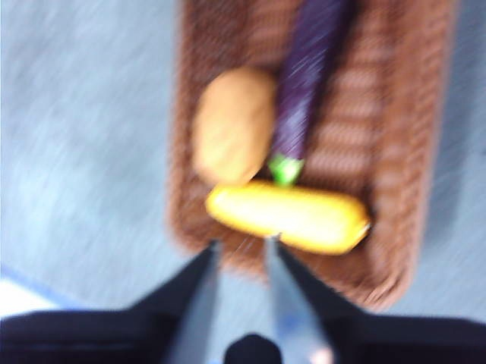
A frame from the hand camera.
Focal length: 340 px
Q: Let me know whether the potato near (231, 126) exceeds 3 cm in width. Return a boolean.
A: True
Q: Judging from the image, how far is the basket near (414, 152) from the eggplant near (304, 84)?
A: 9.5 cm.
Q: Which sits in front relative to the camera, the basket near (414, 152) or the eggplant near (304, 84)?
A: The basket.
